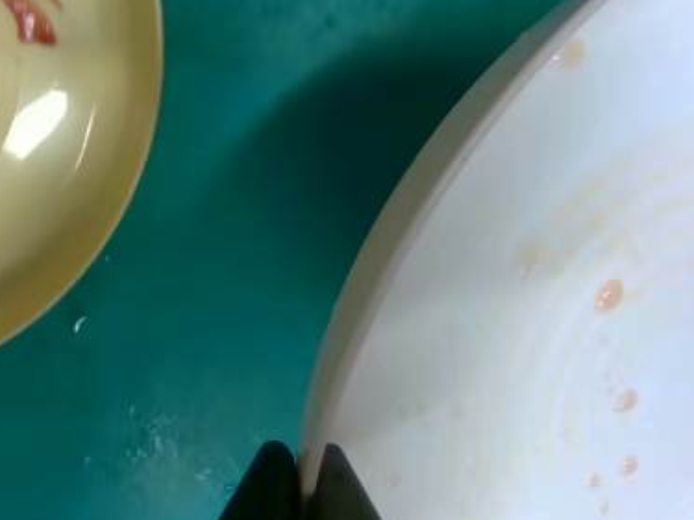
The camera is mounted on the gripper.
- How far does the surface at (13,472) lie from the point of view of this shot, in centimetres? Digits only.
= 18.7
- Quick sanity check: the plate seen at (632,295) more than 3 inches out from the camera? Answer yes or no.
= yes
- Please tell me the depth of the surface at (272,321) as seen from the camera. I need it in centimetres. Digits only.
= 19.4
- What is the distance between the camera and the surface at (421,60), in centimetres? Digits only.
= 18.4
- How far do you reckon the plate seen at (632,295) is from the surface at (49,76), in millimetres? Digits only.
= 150
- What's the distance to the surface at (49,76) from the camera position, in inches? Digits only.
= 6.2
